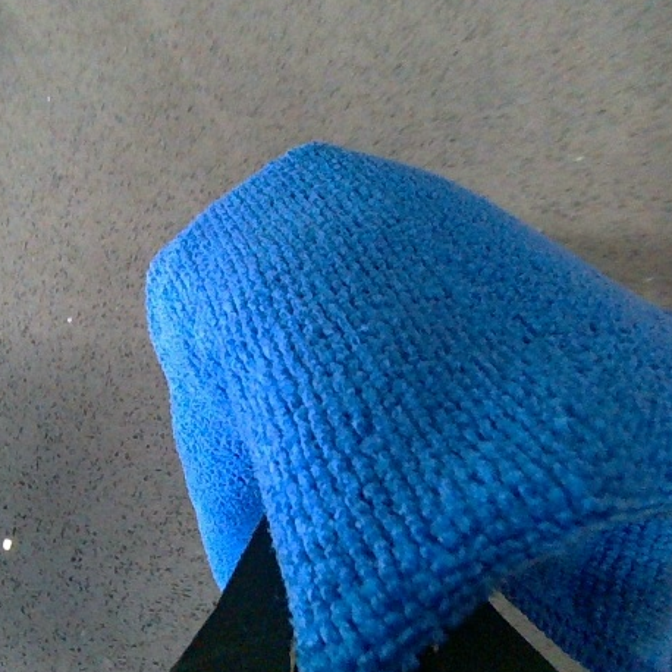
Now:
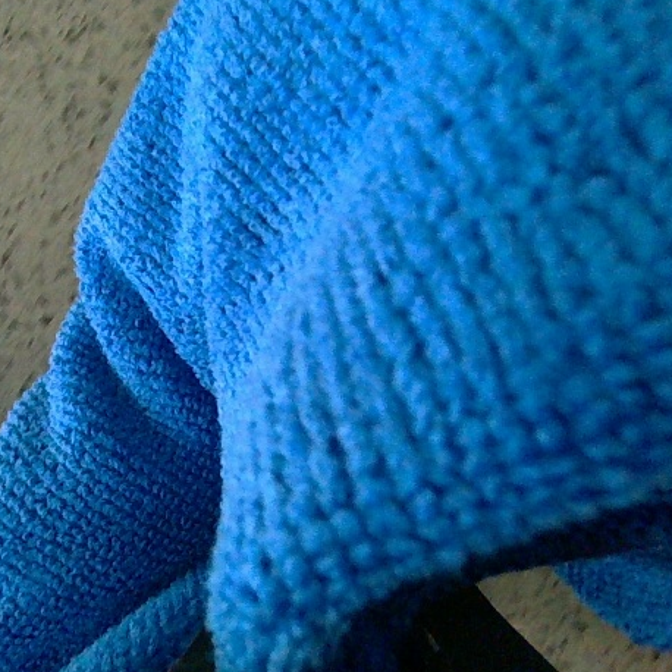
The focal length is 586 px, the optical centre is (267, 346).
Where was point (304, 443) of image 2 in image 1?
moved
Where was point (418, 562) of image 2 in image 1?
on the gripper
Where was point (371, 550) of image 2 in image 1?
on the gripper
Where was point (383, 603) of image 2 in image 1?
on the gripper
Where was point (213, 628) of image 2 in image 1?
on the gripper
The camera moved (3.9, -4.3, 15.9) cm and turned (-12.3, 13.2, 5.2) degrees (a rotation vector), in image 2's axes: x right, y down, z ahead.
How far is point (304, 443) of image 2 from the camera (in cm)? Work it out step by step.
Match in image 1: it moved, so can't triangulate
Depth by eye ~ 5.8 cm
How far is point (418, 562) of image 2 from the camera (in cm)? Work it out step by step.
Match in image 1: it moves with the camera, so can't triangulate
Depth by eye ~ 5.4 cm
